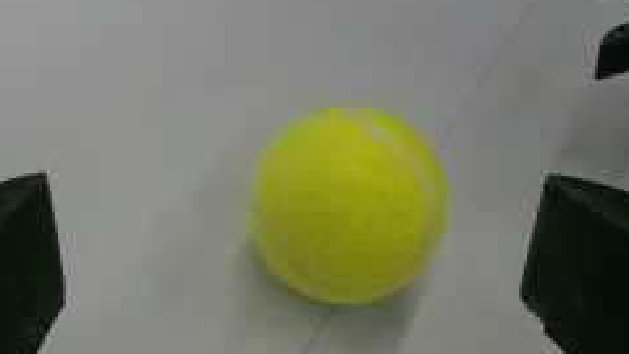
(1) What's the ball at pixel <349, 203>'s width? A rough figure will do. Spell it out.
Solution: Six centimetres.
(2) For this image, determine the depth of the ball at pixel <349, 203>. A rough figure will do. Spell it out.
Solution: Sixteen centimetres.
